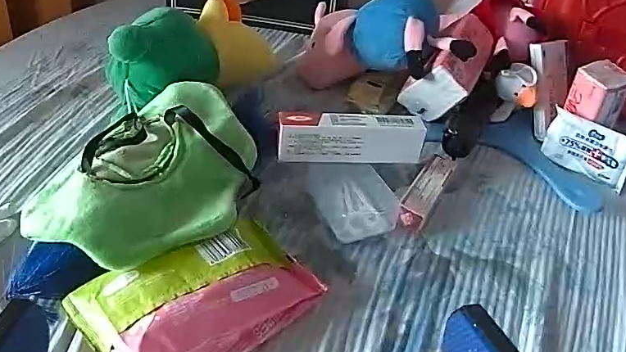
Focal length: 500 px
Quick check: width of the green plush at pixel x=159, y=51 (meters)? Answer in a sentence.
I'd put it at 0.076 m.
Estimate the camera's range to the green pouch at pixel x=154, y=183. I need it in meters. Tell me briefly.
Estimated at 0.399 m.
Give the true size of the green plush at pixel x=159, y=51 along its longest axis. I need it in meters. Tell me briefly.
close to 0.112 m
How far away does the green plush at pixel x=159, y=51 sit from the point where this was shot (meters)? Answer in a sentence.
I'd estimate 0.477 m.
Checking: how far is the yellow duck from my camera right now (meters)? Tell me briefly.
Somewhere near 0.547 m.
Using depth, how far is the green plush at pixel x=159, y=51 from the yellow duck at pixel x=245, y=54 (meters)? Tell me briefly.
About 0.110 m apart.
